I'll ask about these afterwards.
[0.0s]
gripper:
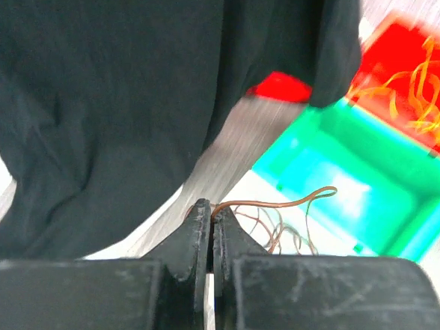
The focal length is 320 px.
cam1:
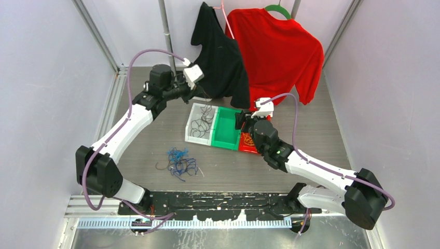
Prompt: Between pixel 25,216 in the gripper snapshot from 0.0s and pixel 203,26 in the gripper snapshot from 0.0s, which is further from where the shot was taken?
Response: pixel 25,216 in the gripper snapshot from 0.0s

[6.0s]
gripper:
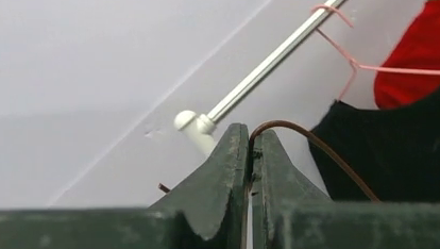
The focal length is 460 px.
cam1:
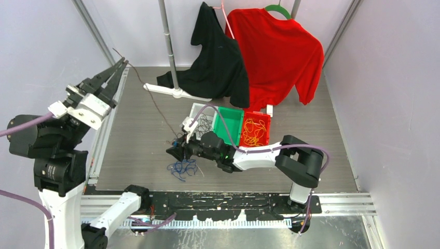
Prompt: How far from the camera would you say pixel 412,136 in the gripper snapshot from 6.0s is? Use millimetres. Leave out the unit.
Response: 599

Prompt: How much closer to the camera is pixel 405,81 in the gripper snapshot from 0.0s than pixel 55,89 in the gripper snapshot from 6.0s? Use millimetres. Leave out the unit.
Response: 313

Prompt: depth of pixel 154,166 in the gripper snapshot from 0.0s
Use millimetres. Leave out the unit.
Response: 367

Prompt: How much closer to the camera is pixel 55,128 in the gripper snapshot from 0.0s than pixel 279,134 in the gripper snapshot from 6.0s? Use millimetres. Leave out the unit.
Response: 426

